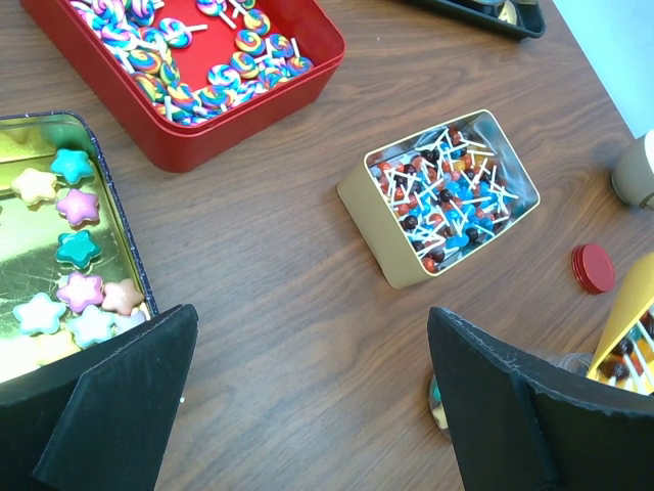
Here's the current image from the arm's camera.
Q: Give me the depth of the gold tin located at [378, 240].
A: around 342 millimeters
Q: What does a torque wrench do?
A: It tightens a bolt or nut to a chosen amount of turning force.
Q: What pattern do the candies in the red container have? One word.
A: Swirl
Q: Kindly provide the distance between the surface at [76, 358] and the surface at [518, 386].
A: around 98 millimeters
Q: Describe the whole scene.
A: A brown wood-grain surface holds a red container of swirled lollipop shapes, a shiny gold tray of pastel stars and a rectangular tin full of tiny lollipop shapes. On the right are a small stack of red discs and a yellow container with more lollipop shapes. Two dark gripper fingers reach in from the bottom.
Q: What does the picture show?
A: Containers of small colourful lollipop and star shapes sit on a wooden surface, with two dark gripper fingers in the foreground.
